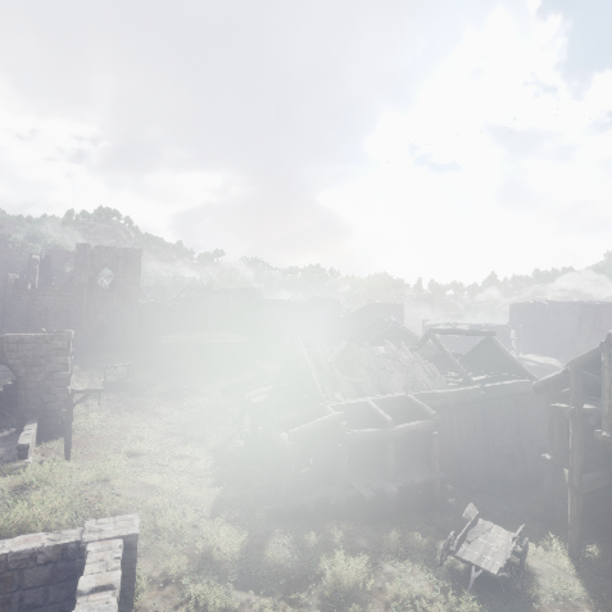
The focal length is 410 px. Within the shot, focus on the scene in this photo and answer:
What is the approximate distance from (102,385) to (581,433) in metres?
33.7

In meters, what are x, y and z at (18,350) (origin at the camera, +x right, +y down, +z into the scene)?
(-15.27, 2.38, 23.71)

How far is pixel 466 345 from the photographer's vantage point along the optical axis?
5570 centimetres

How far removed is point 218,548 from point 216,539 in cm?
36

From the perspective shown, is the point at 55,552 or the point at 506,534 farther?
the point at 506,534

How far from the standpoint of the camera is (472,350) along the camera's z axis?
29.4 meters

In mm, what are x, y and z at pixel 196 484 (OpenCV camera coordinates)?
(-4883, 8174, 19762)

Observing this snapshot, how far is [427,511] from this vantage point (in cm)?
1854

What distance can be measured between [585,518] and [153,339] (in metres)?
41.0

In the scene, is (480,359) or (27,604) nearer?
(27,604)

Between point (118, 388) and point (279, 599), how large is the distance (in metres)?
25.8

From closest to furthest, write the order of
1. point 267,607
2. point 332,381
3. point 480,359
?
point 267,607
point 332,381
point 480,359

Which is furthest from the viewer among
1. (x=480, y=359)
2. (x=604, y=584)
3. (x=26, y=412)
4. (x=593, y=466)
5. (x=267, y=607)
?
(x=480, y=359)

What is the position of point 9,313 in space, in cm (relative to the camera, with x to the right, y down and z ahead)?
(-2713, 66, 4077)

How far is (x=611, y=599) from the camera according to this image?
494 inches

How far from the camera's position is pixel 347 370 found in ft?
74.4

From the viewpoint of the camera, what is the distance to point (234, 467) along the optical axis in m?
21.8

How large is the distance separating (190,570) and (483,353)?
22796 millimetres

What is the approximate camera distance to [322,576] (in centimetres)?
1316

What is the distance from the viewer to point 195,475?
68.3ft

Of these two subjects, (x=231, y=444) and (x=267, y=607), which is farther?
(x=231, y=444)

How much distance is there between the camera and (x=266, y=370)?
1697 inches

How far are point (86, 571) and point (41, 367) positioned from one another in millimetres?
17608
